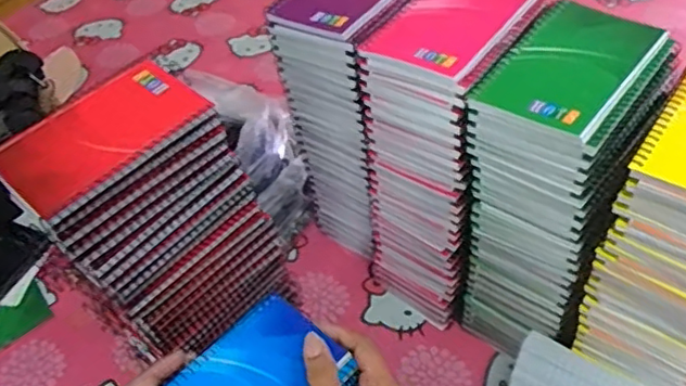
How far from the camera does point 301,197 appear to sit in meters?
0.724

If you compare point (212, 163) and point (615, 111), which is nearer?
point (615, 111)

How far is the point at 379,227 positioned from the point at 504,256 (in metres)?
0.135

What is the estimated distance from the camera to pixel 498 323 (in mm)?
578

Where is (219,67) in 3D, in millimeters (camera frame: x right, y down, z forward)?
(-182, -186, 983)

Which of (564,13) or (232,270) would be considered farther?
(232,270)

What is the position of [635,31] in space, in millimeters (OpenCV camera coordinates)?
(202, -111, 443)

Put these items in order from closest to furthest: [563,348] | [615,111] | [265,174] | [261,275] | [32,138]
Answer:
1. [615,111]
2. [32,138]
3. [563,348]
4. [261,275]
5. [265,174]

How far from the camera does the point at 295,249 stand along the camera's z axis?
723 mm

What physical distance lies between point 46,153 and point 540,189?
332mm

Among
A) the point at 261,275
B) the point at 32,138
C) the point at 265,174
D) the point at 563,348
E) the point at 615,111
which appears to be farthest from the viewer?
the point at 265,174

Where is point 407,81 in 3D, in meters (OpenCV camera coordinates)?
(0.046, -0.080, 0.467)

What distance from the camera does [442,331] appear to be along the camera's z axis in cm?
63.4

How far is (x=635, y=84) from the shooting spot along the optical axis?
422mm

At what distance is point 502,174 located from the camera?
0.460 metres

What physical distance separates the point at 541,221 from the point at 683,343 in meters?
0.126

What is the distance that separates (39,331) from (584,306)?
54.4cm

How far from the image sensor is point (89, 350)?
673mm

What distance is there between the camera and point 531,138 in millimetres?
415

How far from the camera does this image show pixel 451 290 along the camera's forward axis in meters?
0.593

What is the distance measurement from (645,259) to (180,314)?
35.4cm

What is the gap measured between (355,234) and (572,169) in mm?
311

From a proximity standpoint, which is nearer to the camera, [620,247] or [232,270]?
[620,247]
